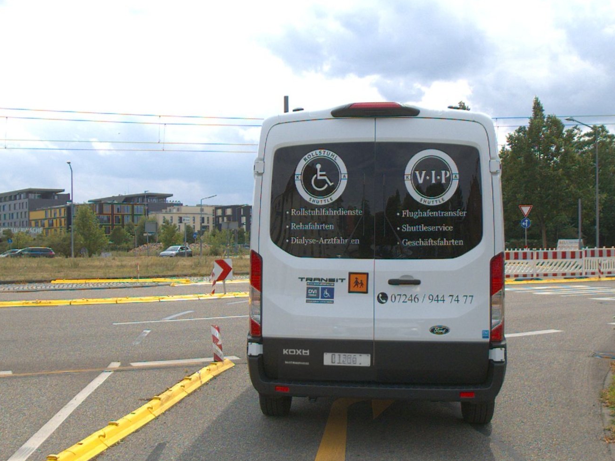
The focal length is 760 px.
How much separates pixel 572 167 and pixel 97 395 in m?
60.8

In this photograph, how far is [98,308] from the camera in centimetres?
1623

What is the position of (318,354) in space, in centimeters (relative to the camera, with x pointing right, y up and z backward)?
(8, -85, -543)

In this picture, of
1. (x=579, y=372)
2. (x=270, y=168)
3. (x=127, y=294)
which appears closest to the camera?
(x=270, y=168)

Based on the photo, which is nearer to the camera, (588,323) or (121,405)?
(121,405)

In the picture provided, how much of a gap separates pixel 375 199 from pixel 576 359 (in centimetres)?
549

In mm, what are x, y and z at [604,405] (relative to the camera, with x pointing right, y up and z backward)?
(2758, -1551, -7029)

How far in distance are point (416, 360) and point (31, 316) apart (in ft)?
37.4

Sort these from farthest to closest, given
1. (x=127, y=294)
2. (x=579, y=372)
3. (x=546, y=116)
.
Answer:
(x=546, y=116), (x=127, y=294), (x=579, y=372)

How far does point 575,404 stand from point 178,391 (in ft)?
12.4

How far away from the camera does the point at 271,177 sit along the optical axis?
5.63m

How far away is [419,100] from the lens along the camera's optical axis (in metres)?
5.49

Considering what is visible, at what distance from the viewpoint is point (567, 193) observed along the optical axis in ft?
191

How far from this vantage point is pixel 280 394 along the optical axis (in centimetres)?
544

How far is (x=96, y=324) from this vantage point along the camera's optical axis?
13.3 meters

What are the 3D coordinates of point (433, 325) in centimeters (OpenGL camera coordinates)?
(89, -64, -535)

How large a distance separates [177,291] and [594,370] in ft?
45.1

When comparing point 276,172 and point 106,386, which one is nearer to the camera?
point 276,172

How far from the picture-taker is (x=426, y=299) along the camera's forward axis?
5.40 meters

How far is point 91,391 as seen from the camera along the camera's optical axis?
760 centimetres

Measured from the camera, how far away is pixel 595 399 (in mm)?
7273

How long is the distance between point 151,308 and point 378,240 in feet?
37.6

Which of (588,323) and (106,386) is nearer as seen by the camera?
(106,386)
